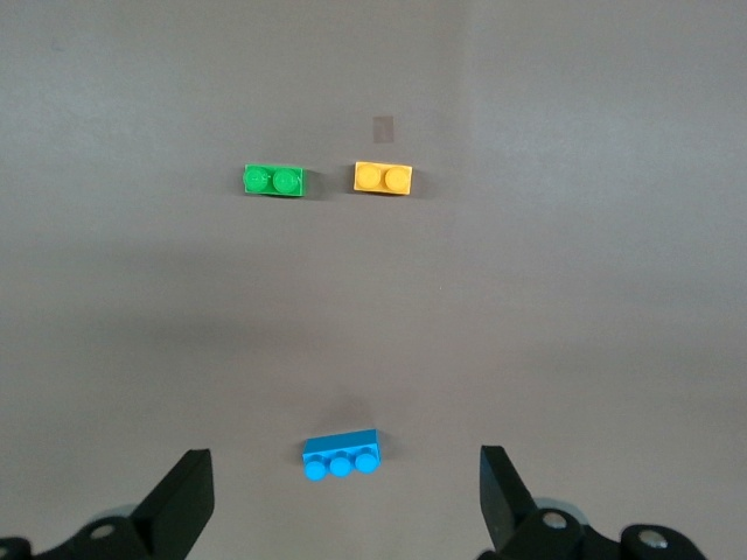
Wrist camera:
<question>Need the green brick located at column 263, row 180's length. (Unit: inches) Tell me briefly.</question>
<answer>About 2.6 inches, I think.</answer>
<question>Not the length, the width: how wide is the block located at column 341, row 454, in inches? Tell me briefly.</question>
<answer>Maybe 2.1 inches.</answer>
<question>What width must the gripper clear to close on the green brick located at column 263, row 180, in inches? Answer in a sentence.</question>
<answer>I'd estimate 1.2 inches.</answer>
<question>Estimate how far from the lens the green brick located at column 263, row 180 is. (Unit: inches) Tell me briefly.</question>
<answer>19.0 inches from the camera.</answer>
